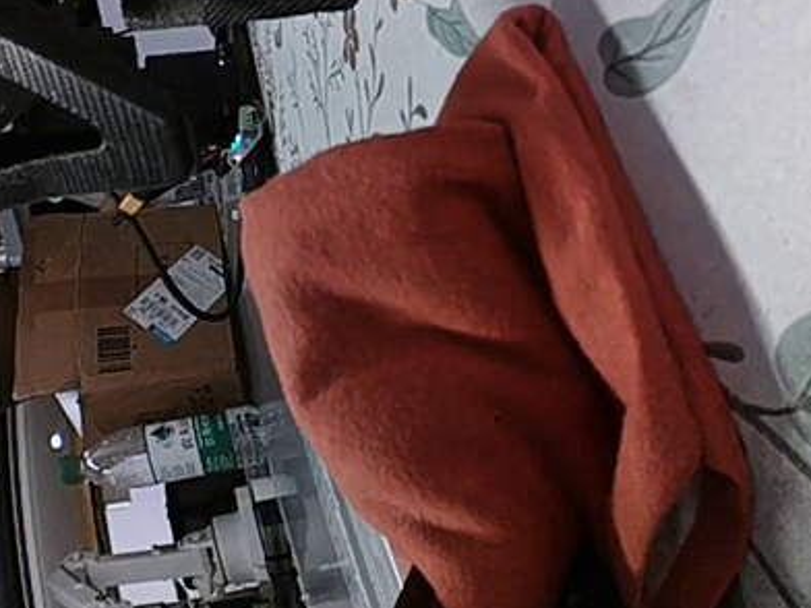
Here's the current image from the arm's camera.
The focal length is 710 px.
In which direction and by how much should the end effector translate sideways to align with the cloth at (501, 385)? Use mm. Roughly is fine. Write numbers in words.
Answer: left by one millimetre
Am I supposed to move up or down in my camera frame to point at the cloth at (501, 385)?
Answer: up
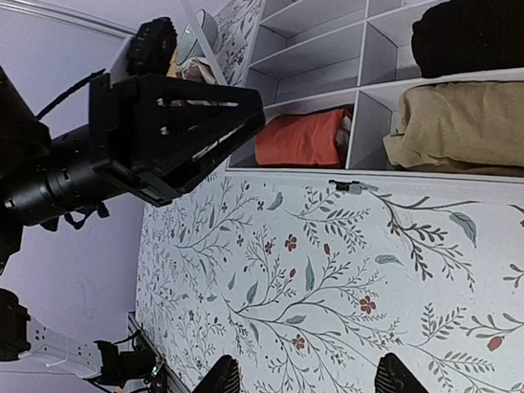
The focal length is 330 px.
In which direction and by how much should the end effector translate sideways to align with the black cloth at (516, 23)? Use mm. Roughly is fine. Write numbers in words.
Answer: right by one hundred six millimetres
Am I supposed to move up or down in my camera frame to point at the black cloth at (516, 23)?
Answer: up
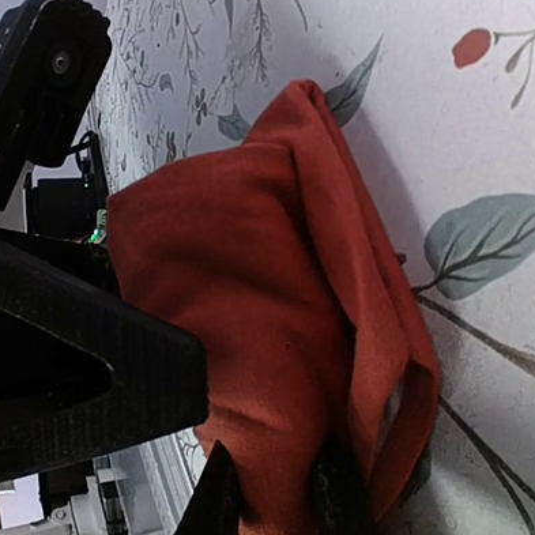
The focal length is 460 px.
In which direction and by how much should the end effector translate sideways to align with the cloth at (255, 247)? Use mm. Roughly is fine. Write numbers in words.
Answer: left by four millimetres
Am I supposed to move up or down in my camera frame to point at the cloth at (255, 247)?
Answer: up
